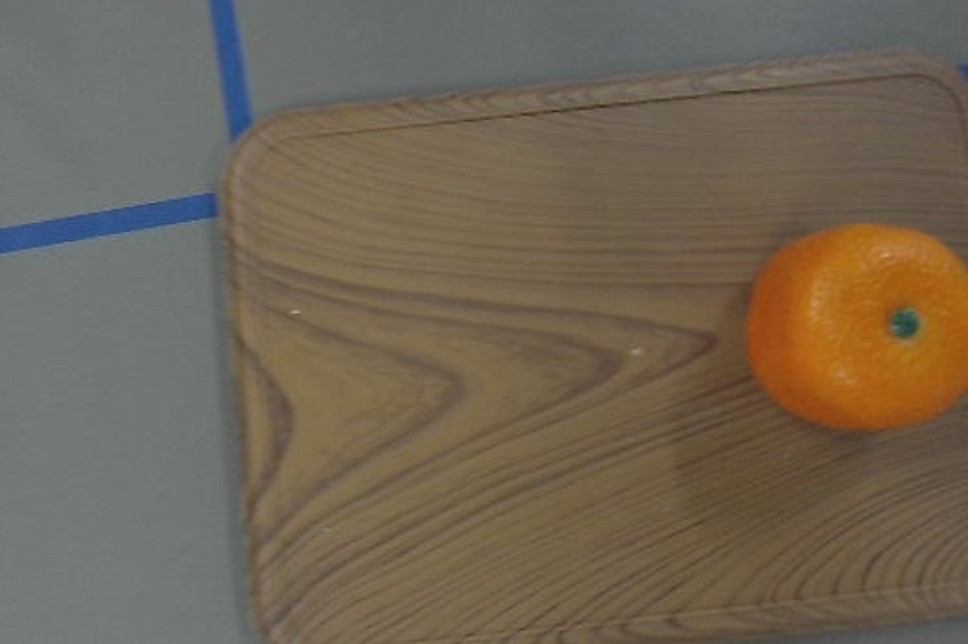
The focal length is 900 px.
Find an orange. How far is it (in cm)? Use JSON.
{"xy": [862, 310], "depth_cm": 29.2}
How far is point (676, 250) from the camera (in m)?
0.344
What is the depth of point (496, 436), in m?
0.335
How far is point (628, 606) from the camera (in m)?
0.331
